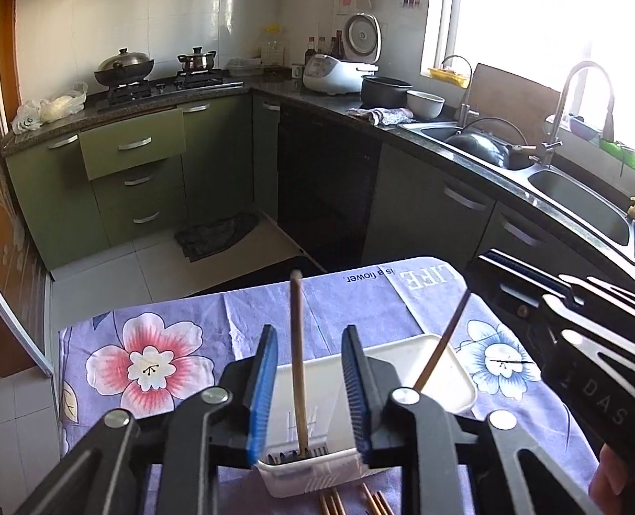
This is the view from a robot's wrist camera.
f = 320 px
Length of the straight line joining the spot at pixel 408,442 and the spot at pixel 263,30 in metres? 2.32 m
The spot at pixel 560,150 to the spot at pixel 219,239, how far in metres? 1.66 m
What's the camera depth reading for the spot at pixel 175,165 in metres? 1.41 m
Need depth of the spot at pixel 263,30 from the camera. [metres] 1.74 m
Looking at this photo, is the spot at pixel 219,239 or the spot at pixel 408,442 farther from where the picture was taken? The spot at pixel 219,239
Could you estimate how far the spot at pixel 560,150 is from the camera in metres? 0.89 m
